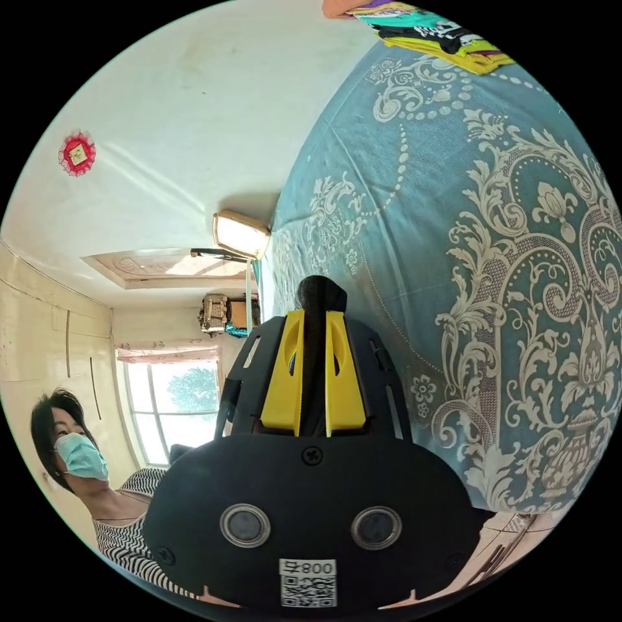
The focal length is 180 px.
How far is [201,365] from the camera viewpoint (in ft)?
8.309

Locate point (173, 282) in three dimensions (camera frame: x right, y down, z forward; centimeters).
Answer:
(-156.6, -36.9, 164.5)

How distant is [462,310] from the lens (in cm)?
13.7

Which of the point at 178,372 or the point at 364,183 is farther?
the point at 178,372

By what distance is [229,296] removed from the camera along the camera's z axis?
222.8 centimetres

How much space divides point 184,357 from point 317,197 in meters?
2.905

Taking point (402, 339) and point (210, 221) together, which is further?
point (210, 221)

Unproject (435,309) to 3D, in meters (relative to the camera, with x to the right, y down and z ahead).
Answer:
(0.128, -0.006, 0.165)

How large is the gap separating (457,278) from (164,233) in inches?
50.92

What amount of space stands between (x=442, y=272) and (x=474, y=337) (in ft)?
0.237

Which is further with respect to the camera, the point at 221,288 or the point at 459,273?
the point at 221,288

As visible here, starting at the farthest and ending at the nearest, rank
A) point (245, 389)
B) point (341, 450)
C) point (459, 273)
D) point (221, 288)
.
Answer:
point (221, 288), point (459, 273), point (245, 389), point (341, 450)

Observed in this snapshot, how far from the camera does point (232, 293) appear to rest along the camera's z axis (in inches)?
84.86

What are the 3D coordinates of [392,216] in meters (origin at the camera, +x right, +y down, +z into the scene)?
(0.106, -0.131, 0.207)

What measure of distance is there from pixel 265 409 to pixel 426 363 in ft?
0.598

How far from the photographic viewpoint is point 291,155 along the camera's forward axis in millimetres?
483

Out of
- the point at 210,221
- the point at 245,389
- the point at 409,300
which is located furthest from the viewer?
the point at 210,221

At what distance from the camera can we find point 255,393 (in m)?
0.066

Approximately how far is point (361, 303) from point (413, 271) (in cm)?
10.3

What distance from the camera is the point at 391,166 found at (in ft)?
0.626

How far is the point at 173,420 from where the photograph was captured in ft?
7.357

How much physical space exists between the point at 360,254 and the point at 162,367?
337.1 cm

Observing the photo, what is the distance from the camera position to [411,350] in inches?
7.66
